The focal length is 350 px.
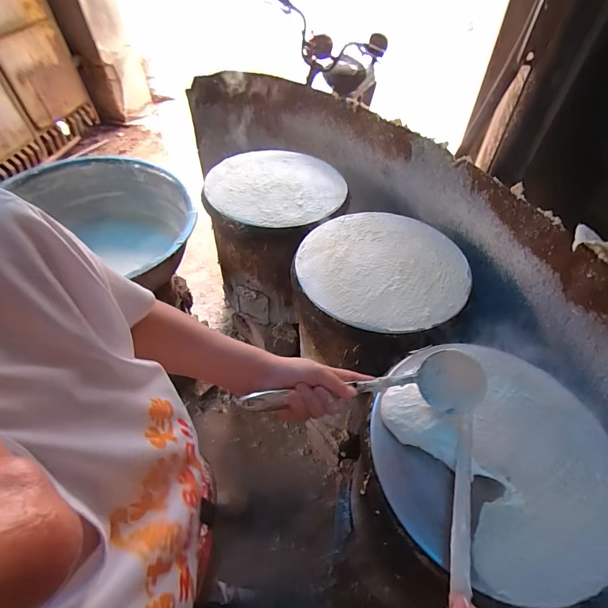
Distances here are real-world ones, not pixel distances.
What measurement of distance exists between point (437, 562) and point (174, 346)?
0.408 meters

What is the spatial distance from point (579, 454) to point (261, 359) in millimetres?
496

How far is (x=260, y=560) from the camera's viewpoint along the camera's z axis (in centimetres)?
111.5

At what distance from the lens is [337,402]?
419 mm

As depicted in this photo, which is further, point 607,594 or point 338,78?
point 338,78

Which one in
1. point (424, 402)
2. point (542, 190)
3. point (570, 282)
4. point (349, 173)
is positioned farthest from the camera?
point (542, 190)

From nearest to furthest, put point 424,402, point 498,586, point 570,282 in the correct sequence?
point 498,586 → point 424,402 → point 570,282

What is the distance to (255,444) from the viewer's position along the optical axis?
54.38 inches

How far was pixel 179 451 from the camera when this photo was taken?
323 millimetres

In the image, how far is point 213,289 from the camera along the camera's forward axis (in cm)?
205.2

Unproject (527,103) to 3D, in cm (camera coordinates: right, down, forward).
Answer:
(51.7, -46.2, 78.5)

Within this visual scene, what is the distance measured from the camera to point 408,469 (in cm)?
47.8

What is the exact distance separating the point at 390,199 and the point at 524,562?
36.76 inches

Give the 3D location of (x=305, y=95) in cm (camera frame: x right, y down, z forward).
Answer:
(0.9, -68.2, 118.5)

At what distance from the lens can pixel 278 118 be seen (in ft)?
4.322

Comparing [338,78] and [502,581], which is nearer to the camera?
[502,581]

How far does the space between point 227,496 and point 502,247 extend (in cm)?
118.6

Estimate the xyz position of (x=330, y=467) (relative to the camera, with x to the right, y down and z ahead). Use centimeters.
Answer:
(10.1, 61.2, 129.5)

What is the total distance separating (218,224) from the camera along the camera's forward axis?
3.115 feet

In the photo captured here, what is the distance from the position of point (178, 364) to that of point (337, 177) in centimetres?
75.9

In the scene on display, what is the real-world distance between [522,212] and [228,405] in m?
1.280

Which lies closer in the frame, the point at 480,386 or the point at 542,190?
the point at 480,386

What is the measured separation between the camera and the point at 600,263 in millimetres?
587
